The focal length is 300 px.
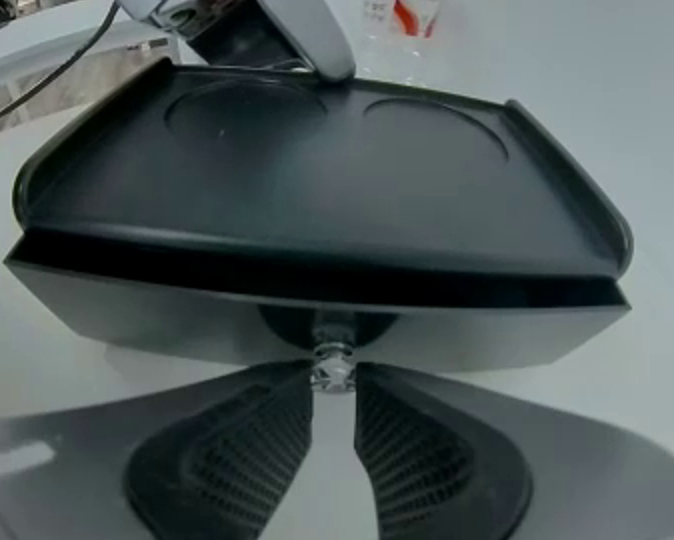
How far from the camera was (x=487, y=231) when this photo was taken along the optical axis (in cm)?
11.0

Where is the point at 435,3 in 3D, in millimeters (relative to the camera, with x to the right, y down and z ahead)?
(109, -283, 240)

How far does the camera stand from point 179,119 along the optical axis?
0.404 feet

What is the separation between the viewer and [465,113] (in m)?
0.157

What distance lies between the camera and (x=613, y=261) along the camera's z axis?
0.103 metres

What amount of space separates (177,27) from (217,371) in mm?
203

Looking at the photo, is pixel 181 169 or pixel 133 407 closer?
pixel 133 407

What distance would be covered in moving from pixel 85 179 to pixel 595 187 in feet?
0.792

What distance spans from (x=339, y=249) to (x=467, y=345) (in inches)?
2.87

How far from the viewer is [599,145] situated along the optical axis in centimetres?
22.0

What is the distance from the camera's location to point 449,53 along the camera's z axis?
0.293 meters

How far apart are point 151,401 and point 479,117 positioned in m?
0.205

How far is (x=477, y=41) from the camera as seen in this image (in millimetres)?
261

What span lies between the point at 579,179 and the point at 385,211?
0.112 metres

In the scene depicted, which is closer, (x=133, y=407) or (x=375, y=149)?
(x=133, y=407)

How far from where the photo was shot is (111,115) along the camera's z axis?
117mm

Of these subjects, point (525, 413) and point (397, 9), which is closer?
point (525, 413)

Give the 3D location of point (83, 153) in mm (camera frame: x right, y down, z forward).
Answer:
(-119, -50, 108)

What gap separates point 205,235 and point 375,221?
6.1 cm

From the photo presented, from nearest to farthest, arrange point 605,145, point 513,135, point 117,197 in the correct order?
point 117,197
point 513,135
point 605,145

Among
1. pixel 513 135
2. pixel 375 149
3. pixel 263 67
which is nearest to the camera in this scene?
pixel 375 149

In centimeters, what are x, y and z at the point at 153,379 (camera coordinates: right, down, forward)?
(-8.6, 5.4, 13.0)

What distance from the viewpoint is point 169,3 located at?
0.375ft
